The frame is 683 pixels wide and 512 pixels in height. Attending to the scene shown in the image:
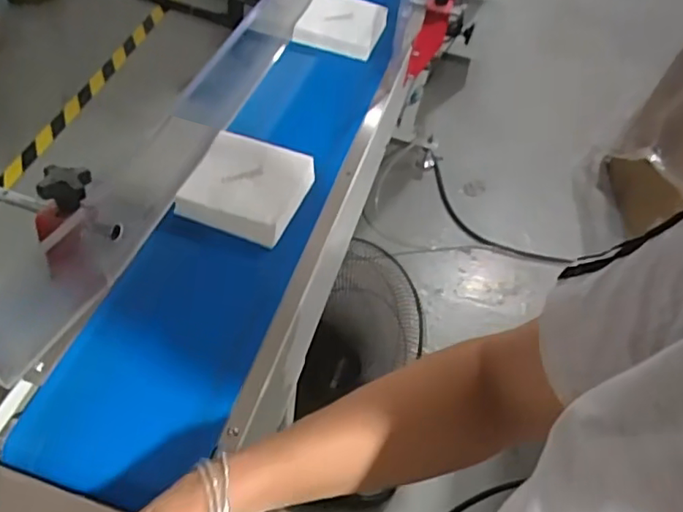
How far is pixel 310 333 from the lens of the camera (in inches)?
29.17

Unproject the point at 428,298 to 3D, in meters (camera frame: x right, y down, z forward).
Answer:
(0.243, 0.119, 1.627)

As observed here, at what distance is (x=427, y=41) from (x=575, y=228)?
4.431 ft

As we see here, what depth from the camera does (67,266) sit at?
1.714ft

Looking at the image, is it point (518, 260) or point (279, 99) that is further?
point (518, 260)

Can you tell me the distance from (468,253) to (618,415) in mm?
1562

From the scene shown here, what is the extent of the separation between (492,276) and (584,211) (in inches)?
23.27

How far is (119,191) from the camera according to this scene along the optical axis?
2.059 metres

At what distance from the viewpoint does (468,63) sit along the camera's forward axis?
2304 millimetres

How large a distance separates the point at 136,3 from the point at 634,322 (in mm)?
2467

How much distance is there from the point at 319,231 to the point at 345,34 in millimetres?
369

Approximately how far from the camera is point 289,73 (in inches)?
34.88

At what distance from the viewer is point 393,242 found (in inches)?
69.77

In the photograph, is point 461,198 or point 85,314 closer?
point 85,314

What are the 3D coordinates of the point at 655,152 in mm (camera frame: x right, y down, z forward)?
(892, -294, 1660)

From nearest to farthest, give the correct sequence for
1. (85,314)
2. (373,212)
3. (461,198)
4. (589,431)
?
1. (589,431)
2. (85,314)
3. (373,212)
4. (461,198)

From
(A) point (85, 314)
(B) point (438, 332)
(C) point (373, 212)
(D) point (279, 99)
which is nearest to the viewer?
(A) point (85, 314)

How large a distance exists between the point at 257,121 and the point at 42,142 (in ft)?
4.284

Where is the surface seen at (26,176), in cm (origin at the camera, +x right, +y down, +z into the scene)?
(-94.6, -23.8, 175.7)

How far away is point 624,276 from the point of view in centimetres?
27.5

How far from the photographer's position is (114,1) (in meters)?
2.287

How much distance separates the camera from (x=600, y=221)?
205.8 cm
